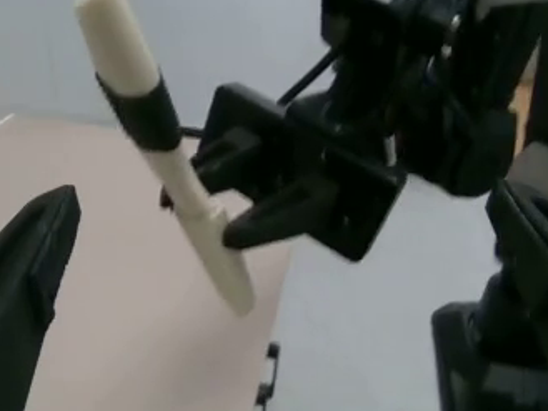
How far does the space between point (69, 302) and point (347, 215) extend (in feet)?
1.584

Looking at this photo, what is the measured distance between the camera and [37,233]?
109mm

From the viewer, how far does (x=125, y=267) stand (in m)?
0.743

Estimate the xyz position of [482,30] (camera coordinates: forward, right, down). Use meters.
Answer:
(0.340, 0.124, -0.105)

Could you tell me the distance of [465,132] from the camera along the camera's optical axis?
14.07 inches

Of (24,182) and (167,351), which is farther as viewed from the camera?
(24,182)

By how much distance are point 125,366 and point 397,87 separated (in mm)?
430

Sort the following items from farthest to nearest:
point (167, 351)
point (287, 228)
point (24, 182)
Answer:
1. point (24, 182)
2. point (167, 351)
3. point (287, 228)

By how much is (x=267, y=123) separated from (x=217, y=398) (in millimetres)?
345

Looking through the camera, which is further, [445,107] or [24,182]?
[24,182]

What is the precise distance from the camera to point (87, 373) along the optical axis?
22.21 inches

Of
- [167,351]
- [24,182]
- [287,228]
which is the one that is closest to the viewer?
[287,228]

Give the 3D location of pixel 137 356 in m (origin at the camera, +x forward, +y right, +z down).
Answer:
(0.594, -0.152, 0.168)

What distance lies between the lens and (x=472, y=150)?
14.16 inches

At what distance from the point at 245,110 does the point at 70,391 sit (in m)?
0.377

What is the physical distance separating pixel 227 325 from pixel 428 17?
1.534 ft

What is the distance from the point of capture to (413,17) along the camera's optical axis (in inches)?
10.75

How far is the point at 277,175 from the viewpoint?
0.325 meters

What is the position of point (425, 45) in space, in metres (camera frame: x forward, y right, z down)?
(0.282, 0.075, -0.080)

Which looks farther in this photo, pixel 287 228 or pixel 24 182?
pixel 24 182

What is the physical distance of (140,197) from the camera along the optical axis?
91.5 centimetres

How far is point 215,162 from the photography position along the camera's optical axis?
0.302m

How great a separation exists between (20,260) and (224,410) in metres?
0.482
